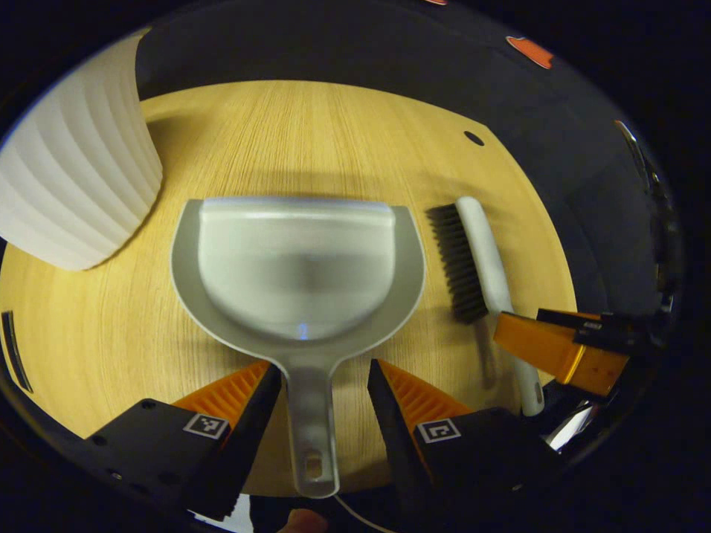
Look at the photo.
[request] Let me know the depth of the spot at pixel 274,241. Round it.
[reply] 17 centimetres
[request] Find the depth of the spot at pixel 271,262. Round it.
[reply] 17 centimetres
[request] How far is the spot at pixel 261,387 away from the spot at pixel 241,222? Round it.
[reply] 14 centimetres
